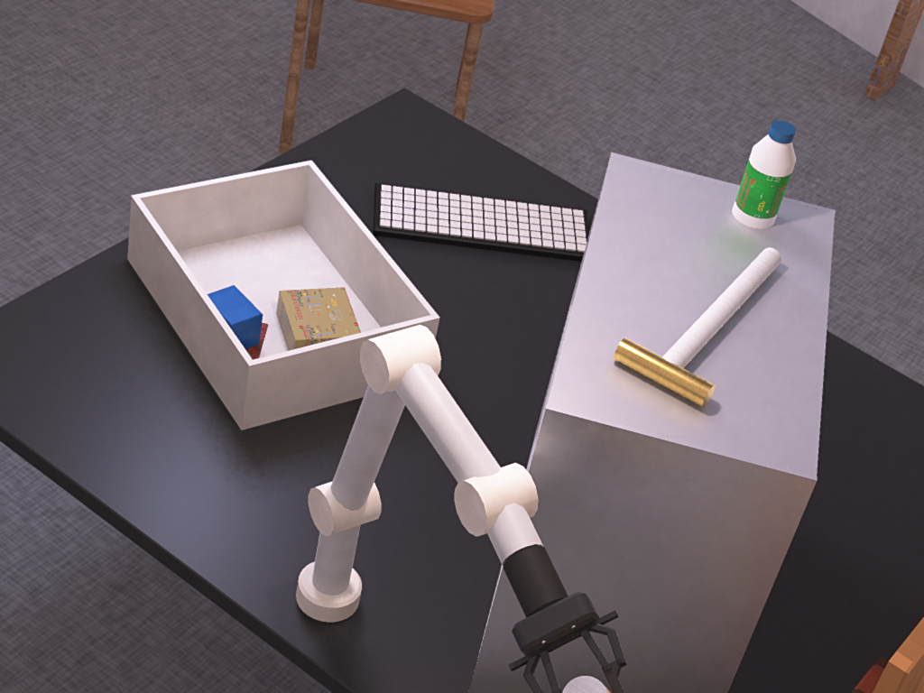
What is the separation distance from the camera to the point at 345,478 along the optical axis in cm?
207.2

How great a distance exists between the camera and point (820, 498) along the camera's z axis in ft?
8.381

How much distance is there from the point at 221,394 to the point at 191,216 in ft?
1.126

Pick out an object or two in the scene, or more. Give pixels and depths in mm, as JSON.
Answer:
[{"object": "bottle", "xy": [766, 177], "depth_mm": 2115}, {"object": "keyboard", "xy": [480, 222], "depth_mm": 2895}]

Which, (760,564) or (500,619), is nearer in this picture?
(760,564)

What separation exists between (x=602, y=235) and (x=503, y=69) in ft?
8.302

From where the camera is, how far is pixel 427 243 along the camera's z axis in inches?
112.46

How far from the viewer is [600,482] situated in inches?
74.57

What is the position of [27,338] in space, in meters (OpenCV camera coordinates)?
(-0.618, -0.011, 2.527)

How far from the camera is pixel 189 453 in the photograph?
2.409 meters

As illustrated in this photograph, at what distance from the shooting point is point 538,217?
2.934 metres

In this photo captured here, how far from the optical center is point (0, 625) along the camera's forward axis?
295.0cm

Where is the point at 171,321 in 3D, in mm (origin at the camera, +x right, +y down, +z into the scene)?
(-424, -36, 2596)

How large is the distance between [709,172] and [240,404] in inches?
85.80

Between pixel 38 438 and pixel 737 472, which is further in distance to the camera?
pixel 38 438

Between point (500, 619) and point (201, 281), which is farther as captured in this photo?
point (201, 281)

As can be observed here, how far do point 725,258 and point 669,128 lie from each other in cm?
242.6

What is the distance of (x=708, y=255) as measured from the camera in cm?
210.2
